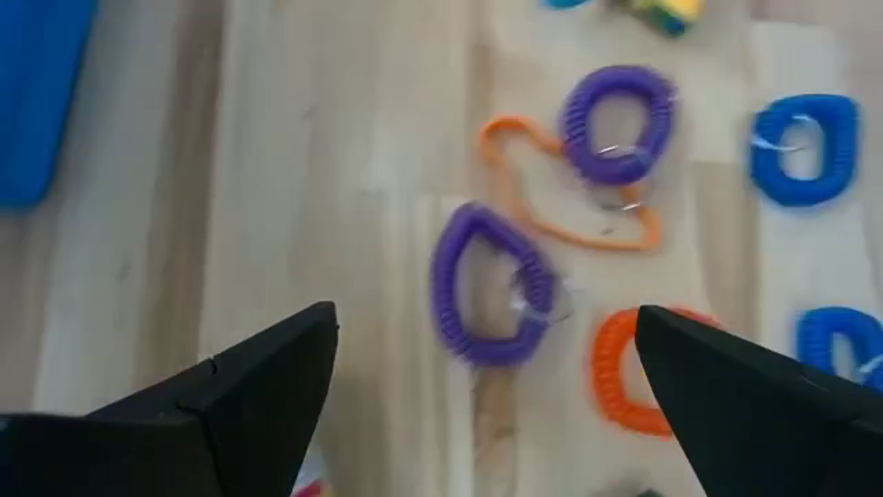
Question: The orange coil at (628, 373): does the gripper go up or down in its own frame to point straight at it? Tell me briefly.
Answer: Move down.

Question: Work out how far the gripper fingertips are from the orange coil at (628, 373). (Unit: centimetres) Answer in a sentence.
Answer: The distance from the fingertips to the orange coil at (628, 373) is 8.1 centimeters.

